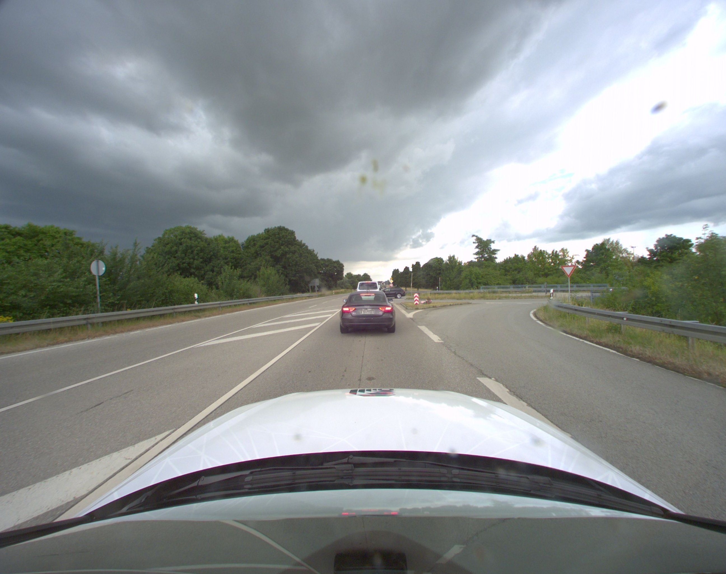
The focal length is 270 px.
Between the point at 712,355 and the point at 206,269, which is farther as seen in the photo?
the point at 206,269

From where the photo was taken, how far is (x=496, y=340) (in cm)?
741

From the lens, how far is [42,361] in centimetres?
596

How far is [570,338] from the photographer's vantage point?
776cm

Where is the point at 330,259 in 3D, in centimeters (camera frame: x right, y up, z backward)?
(-1093, 737, -7949)

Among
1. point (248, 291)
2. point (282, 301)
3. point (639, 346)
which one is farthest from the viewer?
point (282, 301)

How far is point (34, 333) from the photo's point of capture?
870 cm

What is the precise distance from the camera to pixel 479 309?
692 inches

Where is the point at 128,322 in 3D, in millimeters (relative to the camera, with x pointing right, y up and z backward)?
(-9834, -1514, -11162)

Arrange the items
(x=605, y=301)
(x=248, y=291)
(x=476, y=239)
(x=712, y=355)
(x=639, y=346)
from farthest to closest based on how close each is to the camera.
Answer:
(x=476, y=239)
(x=248, y=291)
(x=605, y=301)
(x=639, y=346)
(x=712, y=355)

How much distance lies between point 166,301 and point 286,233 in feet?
107

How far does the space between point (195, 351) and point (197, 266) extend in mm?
33737

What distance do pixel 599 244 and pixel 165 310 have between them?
6159 centimetres

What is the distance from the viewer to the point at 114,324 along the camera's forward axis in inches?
424

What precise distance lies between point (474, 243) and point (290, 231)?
3264 cm

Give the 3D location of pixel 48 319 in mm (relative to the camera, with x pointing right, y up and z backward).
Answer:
(-10978, -1166, -9335)

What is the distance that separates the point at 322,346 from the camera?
712 cm

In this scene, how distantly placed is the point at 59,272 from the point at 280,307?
13.2 m

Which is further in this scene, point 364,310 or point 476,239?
point 476,239

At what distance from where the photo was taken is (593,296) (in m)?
20.2

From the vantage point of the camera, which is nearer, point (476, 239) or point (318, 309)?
point (318, 309)

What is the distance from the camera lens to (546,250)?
54.8m

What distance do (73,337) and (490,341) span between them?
41.3 ft
